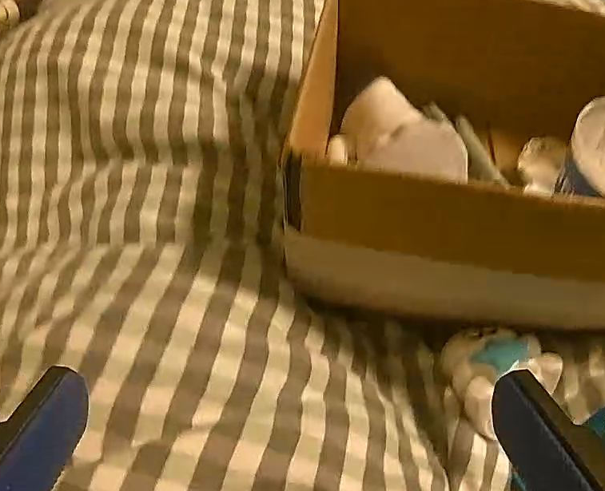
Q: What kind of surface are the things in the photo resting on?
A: A checkered cloth
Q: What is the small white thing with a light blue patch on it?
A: A small toy figure
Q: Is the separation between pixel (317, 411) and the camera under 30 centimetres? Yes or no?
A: yes
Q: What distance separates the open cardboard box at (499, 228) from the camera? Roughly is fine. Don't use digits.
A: nineteen centimetres
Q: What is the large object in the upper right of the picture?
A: It is an open cardboard box with some items inside.
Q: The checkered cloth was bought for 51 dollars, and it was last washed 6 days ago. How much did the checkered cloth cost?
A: The checkered cloth cost 51 dollars.
